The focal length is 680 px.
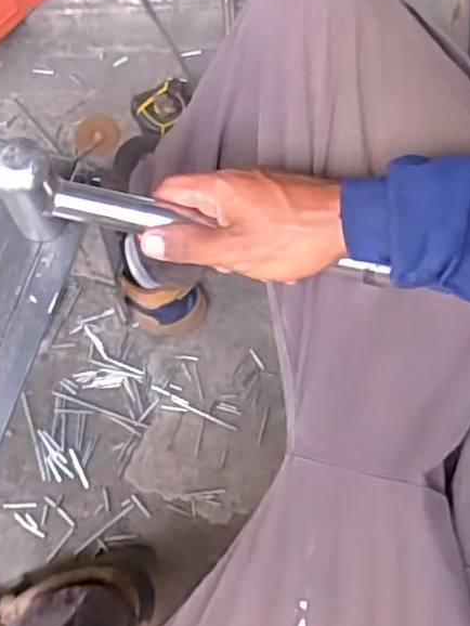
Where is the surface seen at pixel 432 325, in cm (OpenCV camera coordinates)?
(11.9, 0.4, 43.3)

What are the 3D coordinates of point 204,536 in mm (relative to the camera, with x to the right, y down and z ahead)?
(-39, 245, 806)

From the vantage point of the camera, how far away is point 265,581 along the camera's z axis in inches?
15.52

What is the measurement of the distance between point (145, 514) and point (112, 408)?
0.13 meters

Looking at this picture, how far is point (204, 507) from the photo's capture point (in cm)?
81.4

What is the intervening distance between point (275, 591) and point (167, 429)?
1.501 feet

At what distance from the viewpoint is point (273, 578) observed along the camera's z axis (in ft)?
1.29

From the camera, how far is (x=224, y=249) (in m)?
0.41

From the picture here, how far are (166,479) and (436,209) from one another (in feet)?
1.79

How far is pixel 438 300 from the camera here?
0.43 m

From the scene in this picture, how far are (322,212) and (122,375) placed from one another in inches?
20.20

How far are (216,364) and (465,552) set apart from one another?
49.0cm

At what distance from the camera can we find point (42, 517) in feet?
2.63

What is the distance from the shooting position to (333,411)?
43.2 cm

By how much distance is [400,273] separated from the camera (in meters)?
0.40

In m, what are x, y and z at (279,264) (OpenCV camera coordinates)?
(0.025, -0.031, 0.404)

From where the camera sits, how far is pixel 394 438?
416mm
